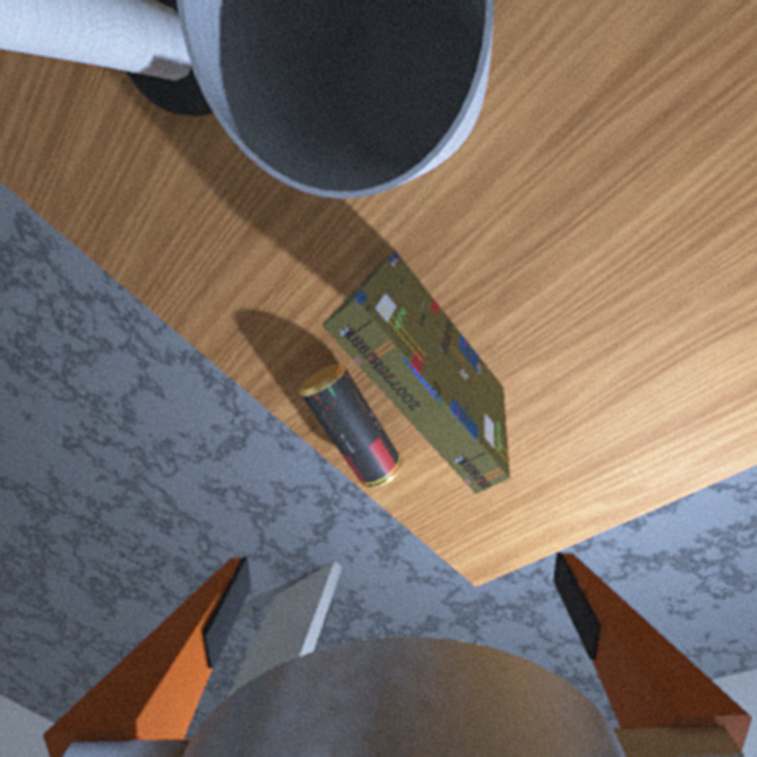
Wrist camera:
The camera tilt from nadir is 32 deg.
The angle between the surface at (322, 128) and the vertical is 1 deg.
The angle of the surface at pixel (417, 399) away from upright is 90 deg.
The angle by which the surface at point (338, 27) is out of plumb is 2 deg.
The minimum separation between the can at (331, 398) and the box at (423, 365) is 8.0 cm.
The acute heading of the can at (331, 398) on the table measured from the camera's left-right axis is 61 deg.
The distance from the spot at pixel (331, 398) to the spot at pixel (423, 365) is 14.7 cm.
